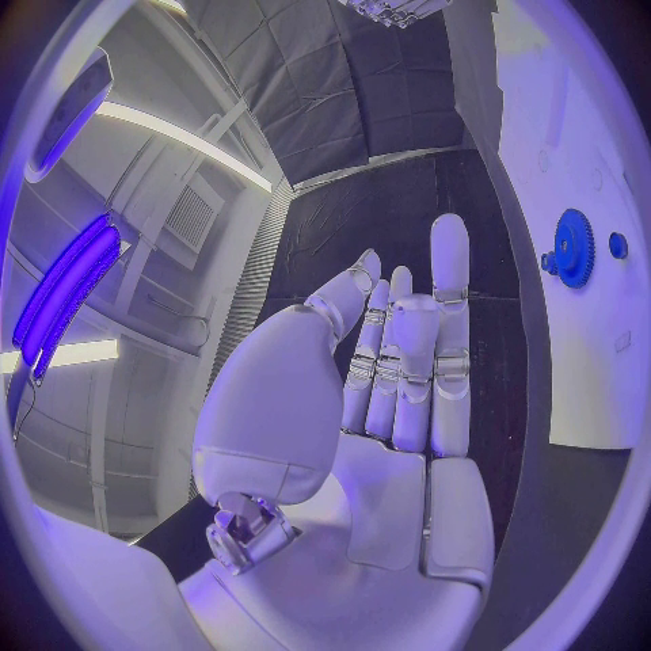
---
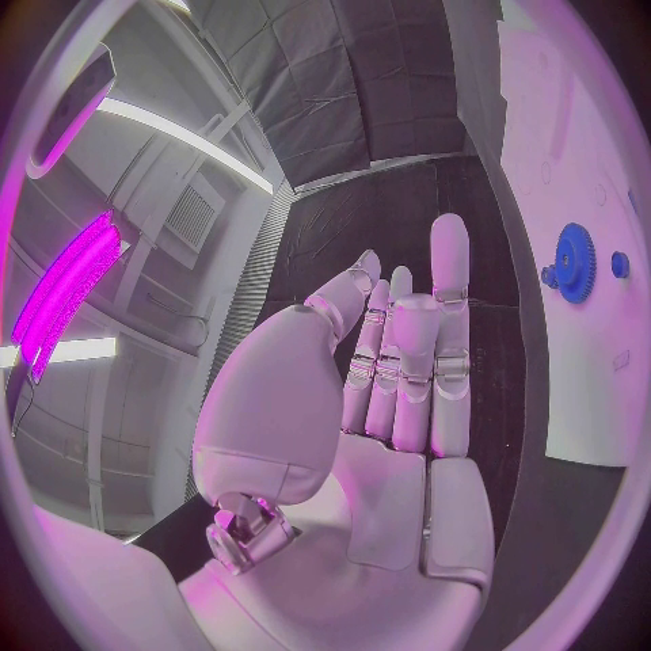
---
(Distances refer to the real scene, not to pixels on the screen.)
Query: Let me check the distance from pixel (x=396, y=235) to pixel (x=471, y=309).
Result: approx. 0.45 m
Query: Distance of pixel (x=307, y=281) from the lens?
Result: approx. 1.01 m
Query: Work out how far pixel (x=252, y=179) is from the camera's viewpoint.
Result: approx. 1.45 m
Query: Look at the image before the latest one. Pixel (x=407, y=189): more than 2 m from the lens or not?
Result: no
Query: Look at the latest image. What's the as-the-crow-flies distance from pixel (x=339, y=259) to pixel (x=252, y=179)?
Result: approx. 1.25 m
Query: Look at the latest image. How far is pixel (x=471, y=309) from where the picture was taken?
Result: approx. 0.60 m
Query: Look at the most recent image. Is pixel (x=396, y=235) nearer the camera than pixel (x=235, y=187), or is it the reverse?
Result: pixel (x=396, y=235)
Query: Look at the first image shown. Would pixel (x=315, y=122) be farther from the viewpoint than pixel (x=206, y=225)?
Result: no
